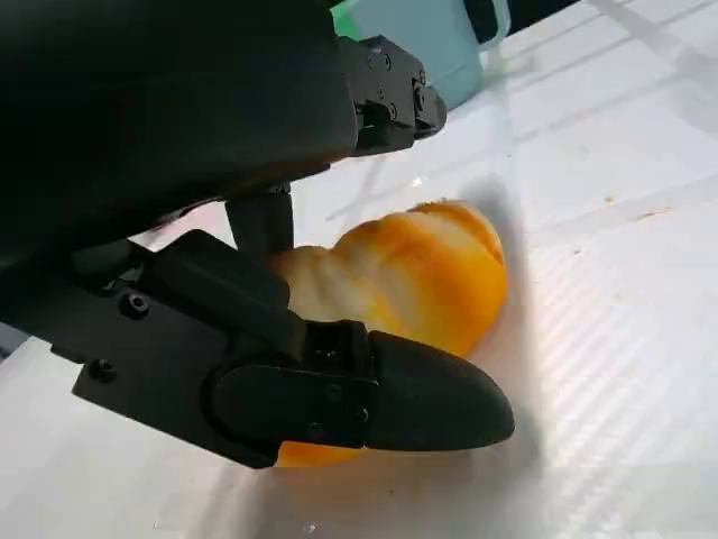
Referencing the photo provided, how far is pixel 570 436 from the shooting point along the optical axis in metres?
0.109

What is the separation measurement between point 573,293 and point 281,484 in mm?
117

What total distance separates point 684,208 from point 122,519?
24.2 centimetres

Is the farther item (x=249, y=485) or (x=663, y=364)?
(x=249, y=485)

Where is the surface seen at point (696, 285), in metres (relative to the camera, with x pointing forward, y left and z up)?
(0.126, -0.095, -0.004)

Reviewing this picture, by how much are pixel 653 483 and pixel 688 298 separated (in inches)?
2.28

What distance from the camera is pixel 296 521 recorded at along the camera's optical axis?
13.1cm

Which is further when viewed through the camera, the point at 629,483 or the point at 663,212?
the point at 663,212

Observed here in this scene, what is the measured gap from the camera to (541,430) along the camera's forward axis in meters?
0.114

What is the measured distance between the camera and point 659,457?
9.6cm

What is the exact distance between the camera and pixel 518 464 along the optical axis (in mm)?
110

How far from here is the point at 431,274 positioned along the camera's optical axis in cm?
13.7

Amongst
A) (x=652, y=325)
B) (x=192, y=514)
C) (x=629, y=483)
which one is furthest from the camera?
(x=192, y=514)

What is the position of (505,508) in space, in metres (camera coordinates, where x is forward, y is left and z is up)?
(0.103, -0.033, -0.056)

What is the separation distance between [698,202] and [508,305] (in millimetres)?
74

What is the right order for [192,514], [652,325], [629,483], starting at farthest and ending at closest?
[192,514], [652,325], [629,483]

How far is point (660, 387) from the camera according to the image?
107 millimetres

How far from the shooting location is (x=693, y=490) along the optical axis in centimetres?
8.8

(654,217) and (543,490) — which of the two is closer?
(543,490)

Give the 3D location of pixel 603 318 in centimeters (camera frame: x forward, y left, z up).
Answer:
(13.3, -7.2, -1.4)

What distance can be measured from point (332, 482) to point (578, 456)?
72 millimetres

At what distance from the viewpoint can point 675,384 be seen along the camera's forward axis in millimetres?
106

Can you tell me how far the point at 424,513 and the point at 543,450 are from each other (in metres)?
0.034
